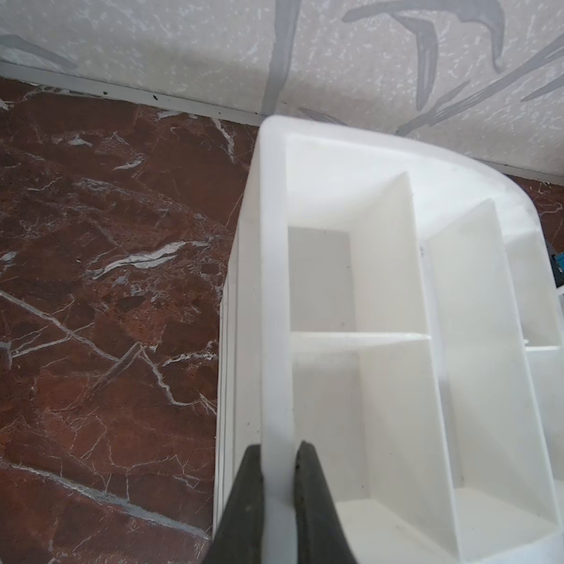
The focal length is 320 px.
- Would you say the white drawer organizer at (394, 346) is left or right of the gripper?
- right
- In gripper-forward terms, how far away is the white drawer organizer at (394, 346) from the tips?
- about 4.2 centimetres
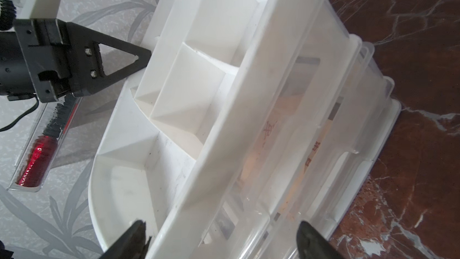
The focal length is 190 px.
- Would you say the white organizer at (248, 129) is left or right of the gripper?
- right
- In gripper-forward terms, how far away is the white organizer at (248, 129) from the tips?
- about 4.2 centimetres
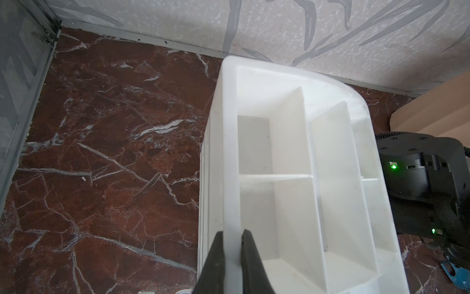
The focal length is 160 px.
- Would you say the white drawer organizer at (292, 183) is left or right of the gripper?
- right
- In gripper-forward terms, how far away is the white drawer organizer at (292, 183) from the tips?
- about 4.0 centimetres
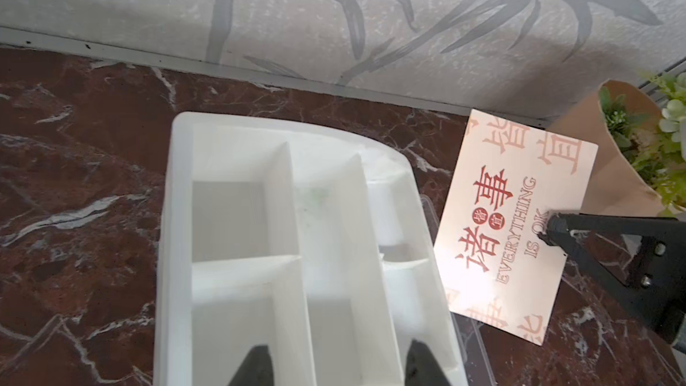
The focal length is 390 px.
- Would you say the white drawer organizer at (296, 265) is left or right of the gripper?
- left
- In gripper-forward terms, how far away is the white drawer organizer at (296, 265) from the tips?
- about 8.4 centimetres
